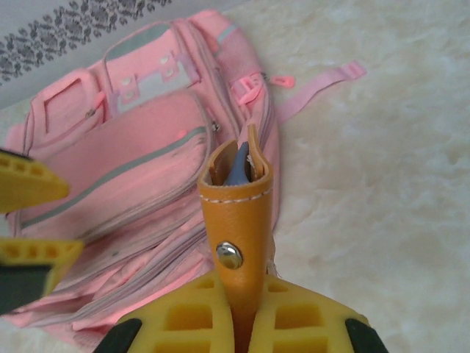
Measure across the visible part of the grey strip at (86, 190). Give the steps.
Actual span ≈ 21.9 cm
Opposite edges: (22, 227), (203, 126)
Apparent span = √((203 - 22)² + (227 - 126)²) = 207 px
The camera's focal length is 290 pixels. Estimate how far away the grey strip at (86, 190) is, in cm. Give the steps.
Distance = focal length · actual span / apparent span = 290 · 21.9 / 207 = 30.7 cm
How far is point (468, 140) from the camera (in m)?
0.249
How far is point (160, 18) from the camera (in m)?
0.530
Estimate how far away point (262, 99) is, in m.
0.319
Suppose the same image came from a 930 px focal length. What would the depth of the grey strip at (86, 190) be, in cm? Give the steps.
Distance = focal length · actual span / apparent span = 930 · 21.9 / 207 = 98.4 cm
